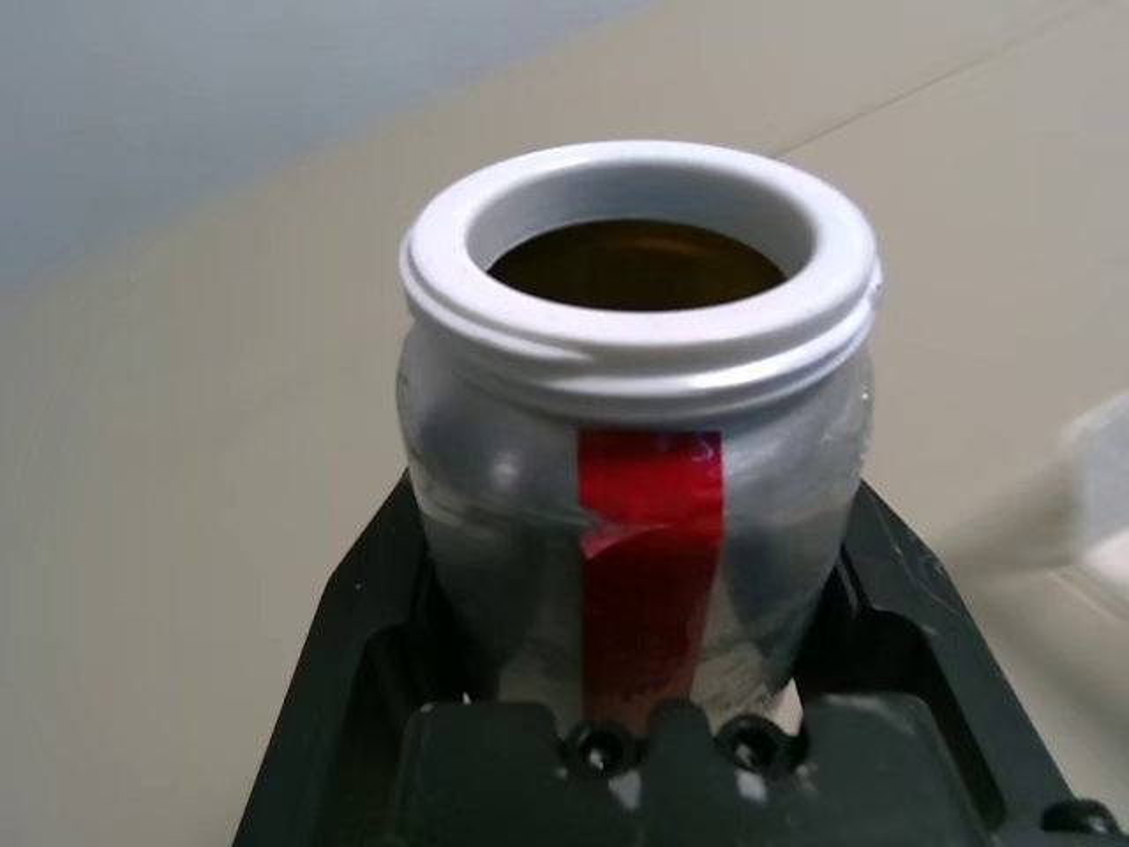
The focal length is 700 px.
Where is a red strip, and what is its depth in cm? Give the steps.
Location: (653, 493)
Opposite edges: (583, 581), (711, 581)
Apparent size = 711 − 583 = 128 px
Real size ≈ 1.2 cm
Distance from the camera = focal length × real size ÷ apparent size = 700 × 1.2 ÷ 128 = 6.6 cm
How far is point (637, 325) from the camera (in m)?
0.06
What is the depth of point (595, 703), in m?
0.08
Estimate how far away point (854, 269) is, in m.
0.07
